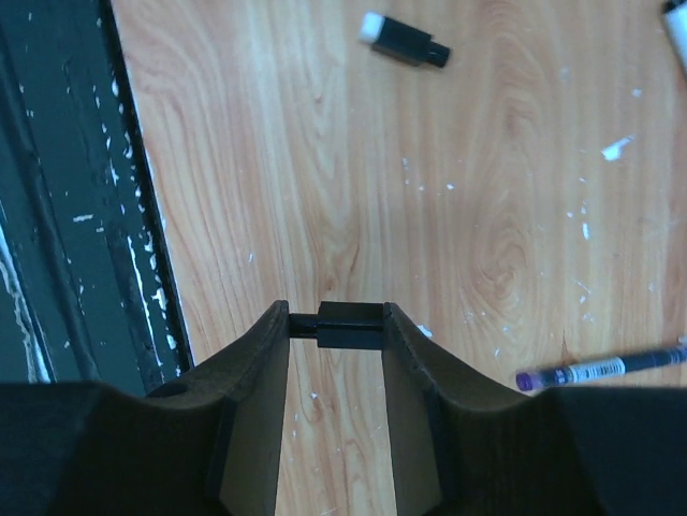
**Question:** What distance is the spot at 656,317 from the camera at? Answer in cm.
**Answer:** About 23.3cm.

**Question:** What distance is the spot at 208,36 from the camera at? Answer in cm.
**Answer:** About 17.9cm.

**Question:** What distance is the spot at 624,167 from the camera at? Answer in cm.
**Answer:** About 21.1cm.

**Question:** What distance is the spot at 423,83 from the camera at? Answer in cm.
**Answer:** About 19.2cm.

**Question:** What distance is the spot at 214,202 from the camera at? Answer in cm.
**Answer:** About 19.5cm.

